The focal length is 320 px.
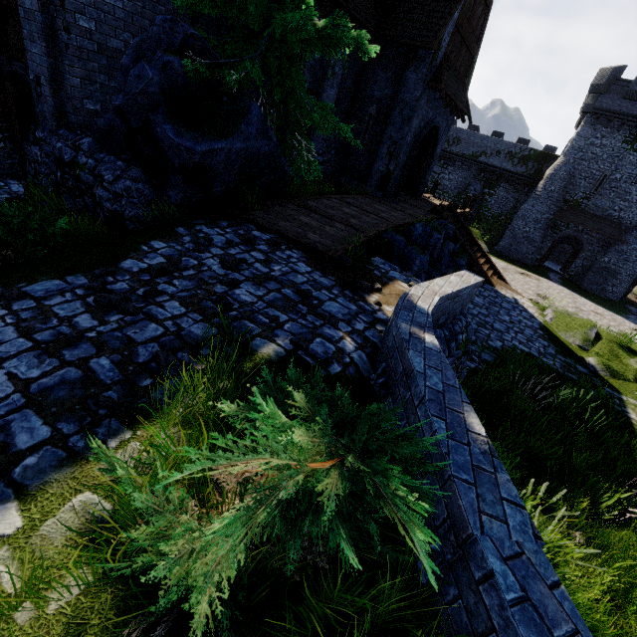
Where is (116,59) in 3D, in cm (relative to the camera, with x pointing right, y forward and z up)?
(-466, 736, 599)

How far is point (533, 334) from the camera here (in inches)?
467

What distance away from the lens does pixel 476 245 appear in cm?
1811

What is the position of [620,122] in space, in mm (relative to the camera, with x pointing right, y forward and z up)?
(26527, 27969, 17175)

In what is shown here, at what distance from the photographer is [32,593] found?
164 centimetres

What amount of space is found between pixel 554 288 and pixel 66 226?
33.0 meters

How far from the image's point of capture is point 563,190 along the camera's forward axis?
3130cm

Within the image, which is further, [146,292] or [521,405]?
[521,405]

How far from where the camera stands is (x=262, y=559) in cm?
189

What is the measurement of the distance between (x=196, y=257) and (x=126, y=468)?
12.9 ft

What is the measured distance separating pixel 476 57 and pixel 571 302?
62.3 feet

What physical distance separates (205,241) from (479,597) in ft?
19.5

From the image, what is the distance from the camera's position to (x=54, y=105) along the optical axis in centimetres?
733

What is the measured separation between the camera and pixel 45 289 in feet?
13.4

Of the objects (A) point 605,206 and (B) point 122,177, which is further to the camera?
(A) point 605,206

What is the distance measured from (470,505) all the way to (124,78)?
869 cm

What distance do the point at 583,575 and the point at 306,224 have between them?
27.0ft

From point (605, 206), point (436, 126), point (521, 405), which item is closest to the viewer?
point (521, 405)

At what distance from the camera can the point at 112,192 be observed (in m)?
6.55

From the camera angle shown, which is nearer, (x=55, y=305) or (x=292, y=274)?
(x=55, y=305)

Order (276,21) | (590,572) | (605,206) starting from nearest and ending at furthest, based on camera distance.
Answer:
(590,572) < (276,21) < (605,206)

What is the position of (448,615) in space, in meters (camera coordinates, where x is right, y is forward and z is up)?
(0.82, 2.02, -1.88)

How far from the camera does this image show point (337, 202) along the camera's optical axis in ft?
39.1
